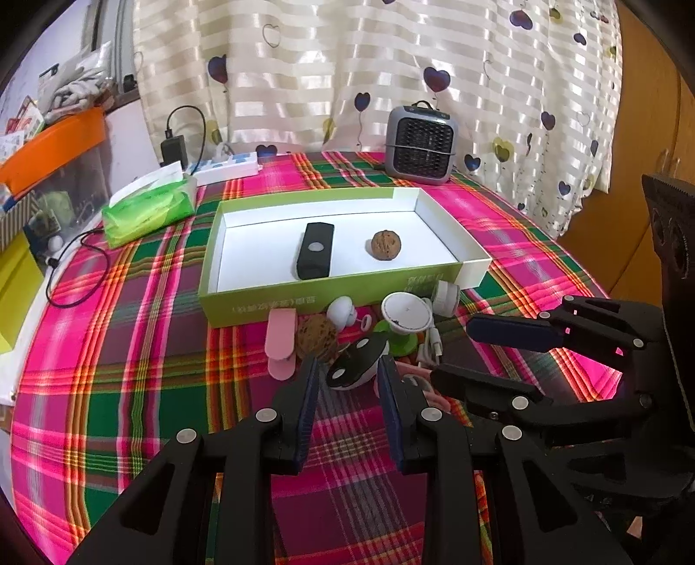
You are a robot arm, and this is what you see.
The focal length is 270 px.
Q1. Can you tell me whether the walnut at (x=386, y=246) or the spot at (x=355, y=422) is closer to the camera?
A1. the spot at (x=355, y=422)

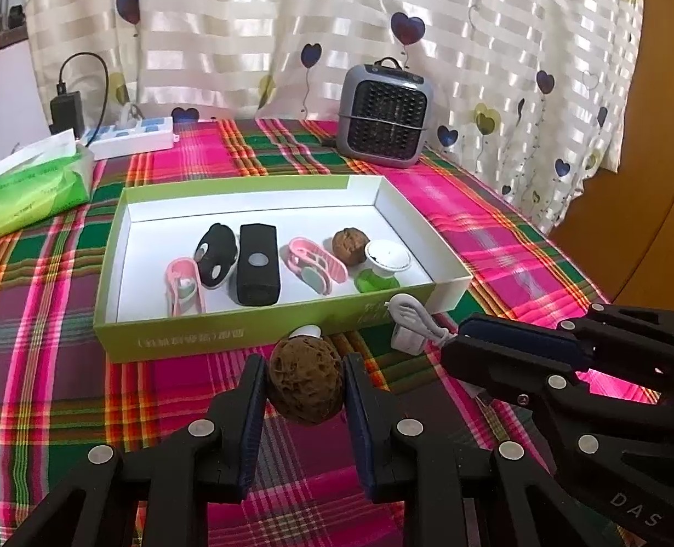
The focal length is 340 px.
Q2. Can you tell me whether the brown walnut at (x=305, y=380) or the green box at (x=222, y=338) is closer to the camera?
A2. the brown walnut

